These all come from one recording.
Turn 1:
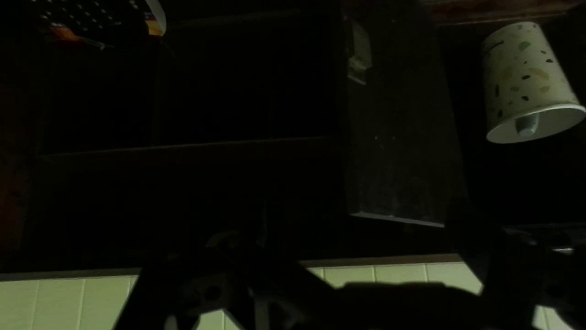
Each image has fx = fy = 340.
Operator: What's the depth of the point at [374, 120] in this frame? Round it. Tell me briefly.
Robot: 22 centimetres from the camera.
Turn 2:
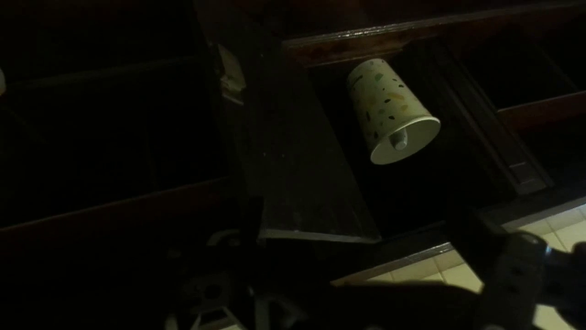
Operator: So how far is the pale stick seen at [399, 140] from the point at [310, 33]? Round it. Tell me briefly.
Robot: Somewhere around 15 centimetres.
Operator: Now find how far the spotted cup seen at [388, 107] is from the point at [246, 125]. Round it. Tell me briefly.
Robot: approx 22 centimetres
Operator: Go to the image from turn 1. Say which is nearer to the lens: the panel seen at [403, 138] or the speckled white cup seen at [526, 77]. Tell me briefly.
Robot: Going with the panel.
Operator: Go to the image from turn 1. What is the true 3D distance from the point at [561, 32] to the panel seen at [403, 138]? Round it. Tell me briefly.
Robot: Best guess: 27 centimetres.
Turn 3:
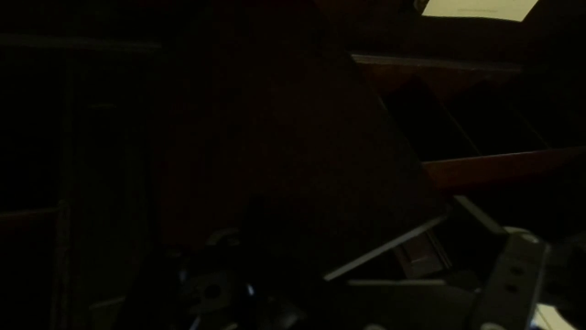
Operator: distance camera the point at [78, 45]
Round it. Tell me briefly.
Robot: 25 centimetres from the camera.
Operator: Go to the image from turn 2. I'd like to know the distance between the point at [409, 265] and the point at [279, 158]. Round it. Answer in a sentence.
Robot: The distance is about 15 centimetres.
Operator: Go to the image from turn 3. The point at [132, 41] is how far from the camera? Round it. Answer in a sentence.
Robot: The depth is 27 centimetres.
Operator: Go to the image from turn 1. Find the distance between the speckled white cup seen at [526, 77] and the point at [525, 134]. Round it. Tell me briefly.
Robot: About 6 centimetres.
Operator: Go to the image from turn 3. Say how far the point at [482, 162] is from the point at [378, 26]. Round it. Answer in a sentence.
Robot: They're about 18 centimetres apart.
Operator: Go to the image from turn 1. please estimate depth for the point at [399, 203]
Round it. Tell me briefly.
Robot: Roughly 21 centimetres.
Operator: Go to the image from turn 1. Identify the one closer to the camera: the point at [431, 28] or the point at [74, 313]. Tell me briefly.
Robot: The point at [431, 28], by the look of it.
